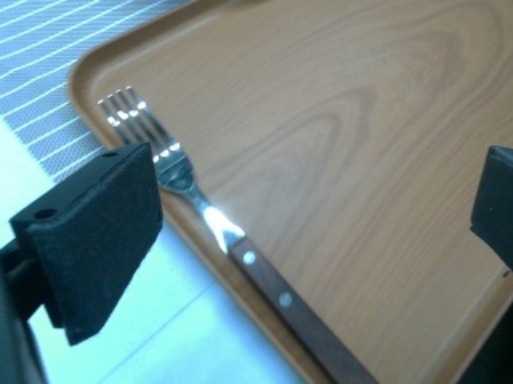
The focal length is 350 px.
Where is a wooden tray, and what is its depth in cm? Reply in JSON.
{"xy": [337, 103], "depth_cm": 22.7}
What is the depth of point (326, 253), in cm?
18.7
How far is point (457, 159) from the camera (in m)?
0.22
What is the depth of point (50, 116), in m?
0.20
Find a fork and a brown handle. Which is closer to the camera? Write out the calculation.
Fork: at (132, 119), depth ~ 20.2 cm
Brown handle: at (337, 360), depth ~ 16.3 cm
Compare the depths: 16.3 < 20.2
Closer to the camera: brown handle
